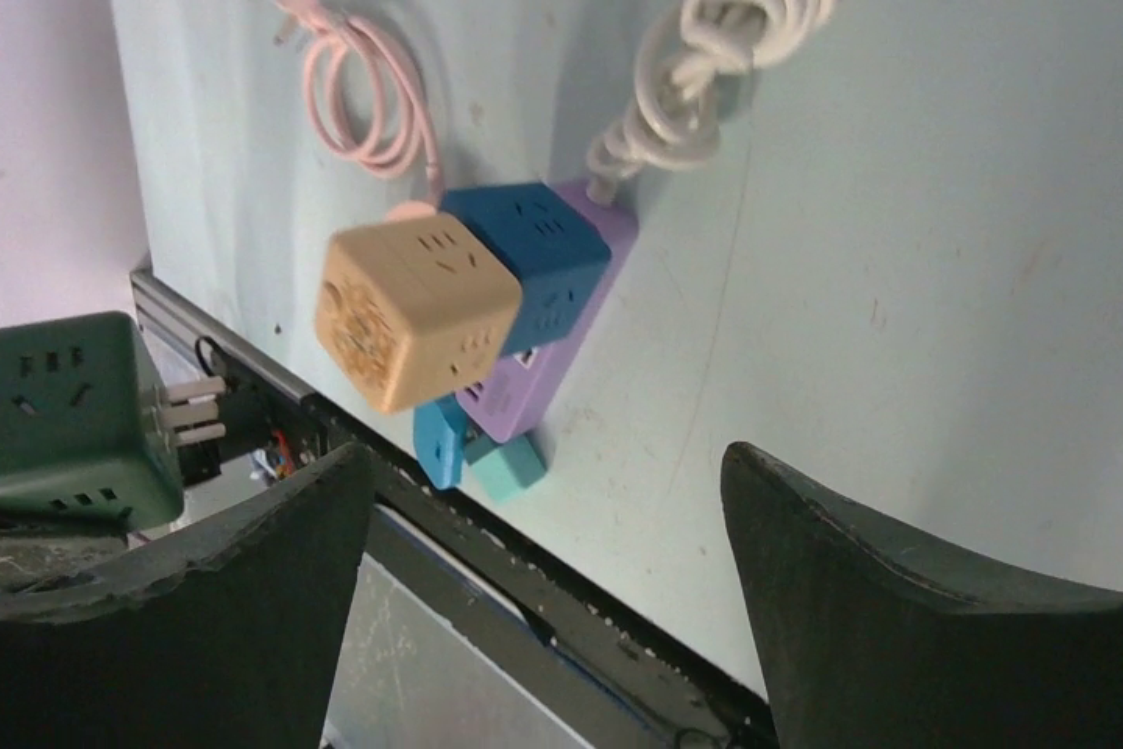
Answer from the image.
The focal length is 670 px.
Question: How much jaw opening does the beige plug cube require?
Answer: 0.084 m wide.

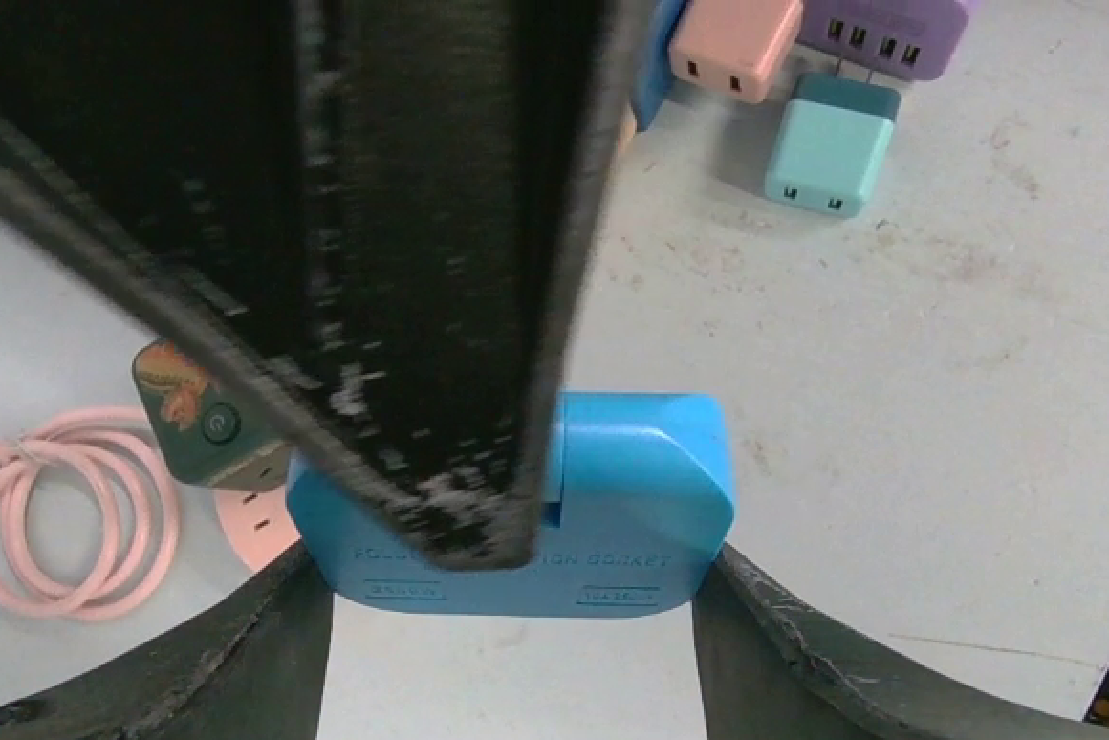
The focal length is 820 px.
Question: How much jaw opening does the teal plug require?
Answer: 0.040 m wide.

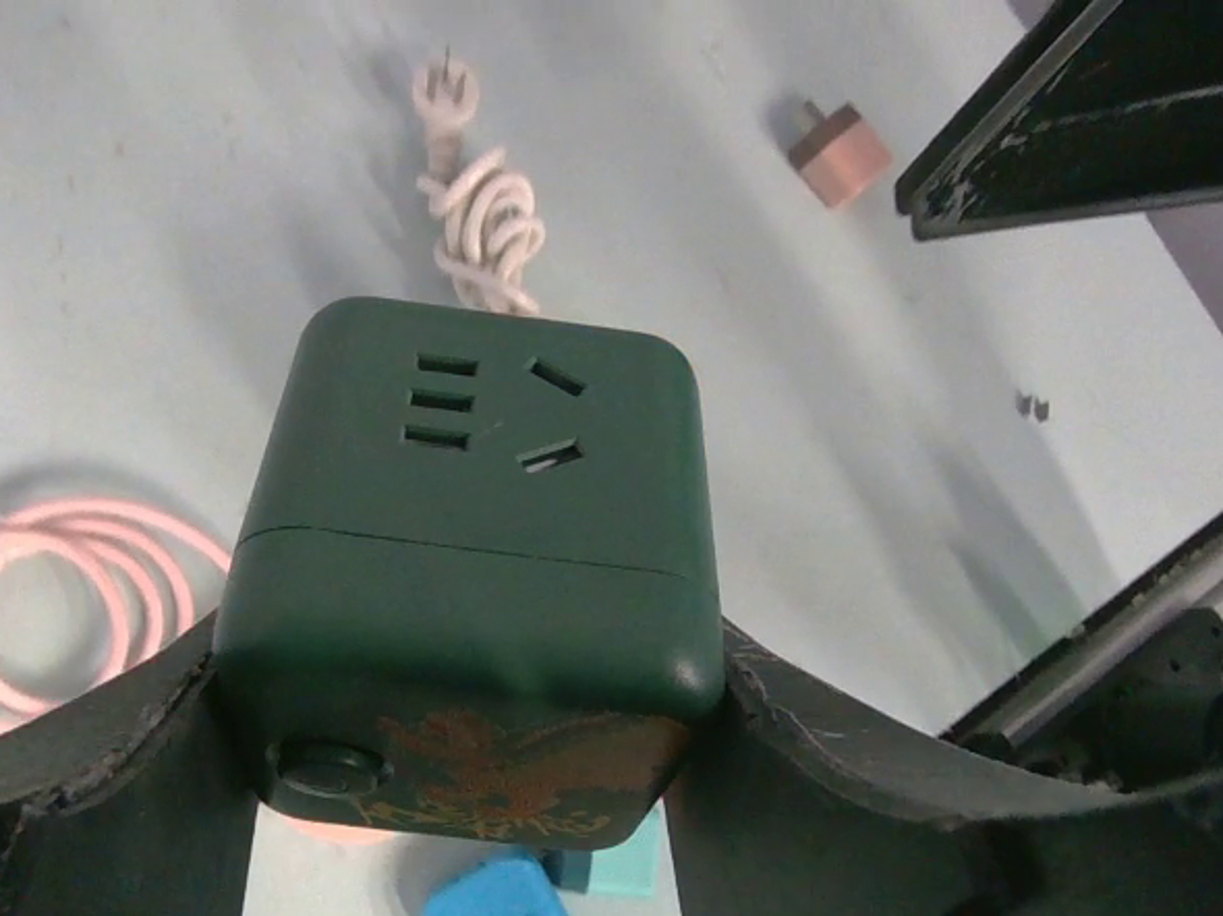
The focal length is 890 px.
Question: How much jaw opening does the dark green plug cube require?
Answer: 0.055 m wide.

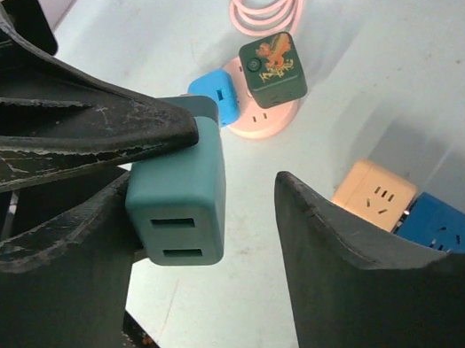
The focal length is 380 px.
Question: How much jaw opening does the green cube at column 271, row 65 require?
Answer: 0.055 m wide.

